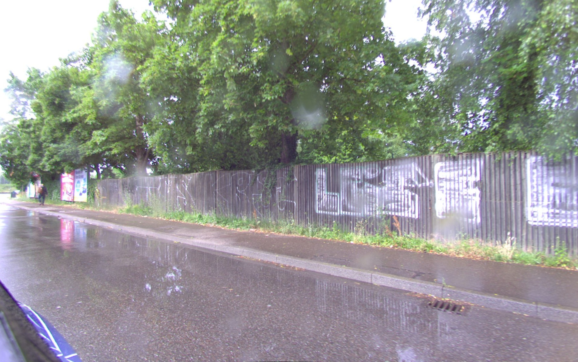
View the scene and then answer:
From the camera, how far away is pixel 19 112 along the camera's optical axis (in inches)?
1056

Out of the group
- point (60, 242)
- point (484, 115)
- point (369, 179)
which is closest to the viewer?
point (484, 115)

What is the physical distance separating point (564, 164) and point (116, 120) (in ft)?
61.8

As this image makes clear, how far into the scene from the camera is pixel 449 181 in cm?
638

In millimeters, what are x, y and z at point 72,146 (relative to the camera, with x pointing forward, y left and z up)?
(18053, 12745, 1965)

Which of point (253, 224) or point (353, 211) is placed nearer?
point (353, 211)

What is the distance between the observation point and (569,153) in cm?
495

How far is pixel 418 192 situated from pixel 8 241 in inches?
444

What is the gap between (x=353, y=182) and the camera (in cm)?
793

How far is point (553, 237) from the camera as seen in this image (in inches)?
211

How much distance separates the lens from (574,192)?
16.9ft

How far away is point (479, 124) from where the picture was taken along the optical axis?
593 centimetres

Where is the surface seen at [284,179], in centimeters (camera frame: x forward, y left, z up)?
(950, -1, 1)

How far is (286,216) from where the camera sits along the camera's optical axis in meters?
9.31

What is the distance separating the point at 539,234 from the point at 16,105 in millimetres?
35593

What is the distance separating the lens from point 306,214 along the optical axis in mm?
8840

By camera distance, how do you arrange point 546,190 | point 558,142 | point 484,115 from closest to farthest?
point 558,142, point 546,190, point 484,115

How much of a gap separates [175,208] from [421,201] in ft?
35.2

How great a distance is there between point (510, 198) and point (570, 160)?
3.52 feet

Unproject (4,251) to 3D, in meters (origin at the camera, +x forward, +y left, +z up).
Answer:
(7.43, 6.92, -1.70)

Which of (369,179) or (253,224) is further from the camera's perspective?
(253,224)

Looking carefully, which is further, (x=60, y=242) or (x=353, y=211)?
(x=60, y=242)

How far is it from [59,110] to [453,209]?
20913 mm
